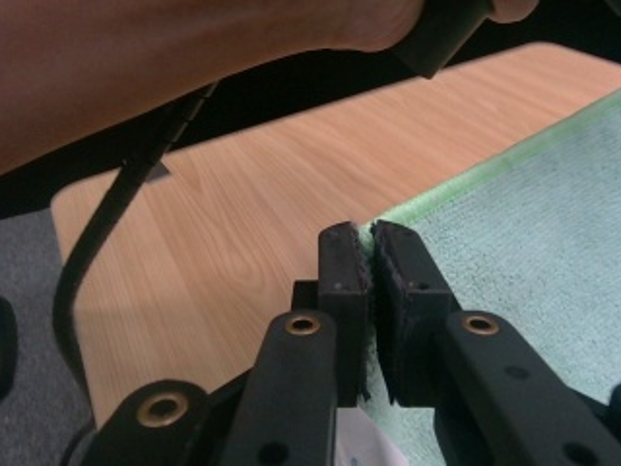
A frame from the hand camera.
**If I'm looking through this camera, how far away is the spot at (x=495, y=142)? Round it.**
36 cm

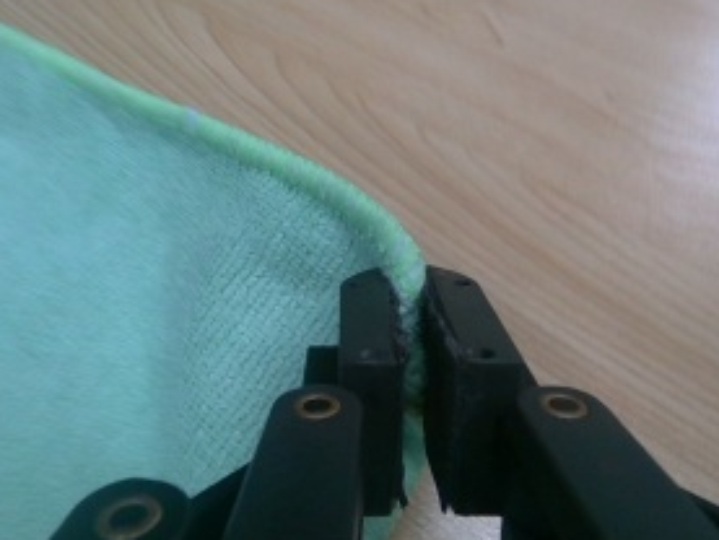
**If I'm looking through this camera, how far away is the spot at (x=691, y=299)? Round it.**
14 cm

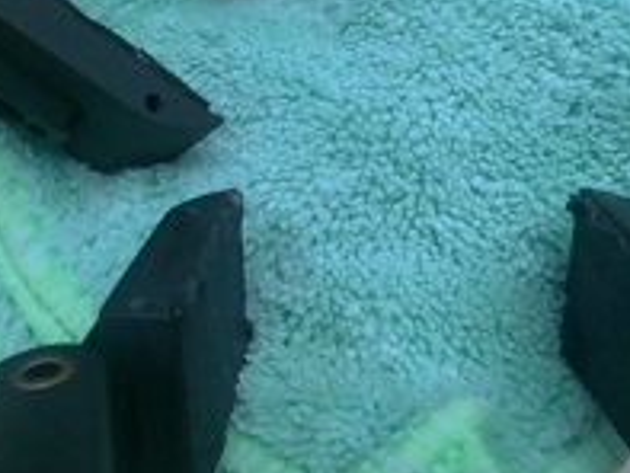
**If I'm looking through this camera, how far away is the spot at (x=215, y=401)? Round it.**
8 cm

